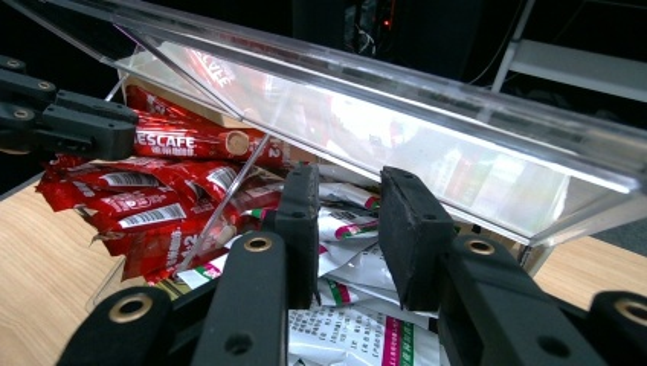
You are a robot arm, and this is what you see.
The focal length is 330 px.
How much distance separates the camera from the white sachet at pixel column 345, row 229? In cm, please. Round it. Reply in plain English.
The white sachet at pixel column 345, row 229 appears at a camera distance of 15 cm.
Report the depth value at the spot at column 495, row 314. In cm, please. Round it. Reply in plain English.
The depth of the spot at column 495, row 314 is 5 cm.
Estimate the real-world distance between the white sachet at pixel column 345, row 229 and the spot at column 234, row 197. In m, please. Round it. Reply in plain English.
The distance from the white sachet at pixel column 345, row 229 to the spot at column 234, row 197 is 0.07 m.
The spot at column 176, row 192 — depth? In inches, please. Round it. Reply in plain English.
In this image, the depth of the spot at column 176, row 192 is roughly 7 in.
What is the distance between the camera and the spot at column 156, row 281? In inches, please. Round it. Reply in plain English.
In this image, the depth of the spot at column 156, row 281 is roughly 6 in.
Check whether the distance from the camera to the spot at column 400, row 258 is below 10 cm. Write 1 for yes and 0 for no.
1
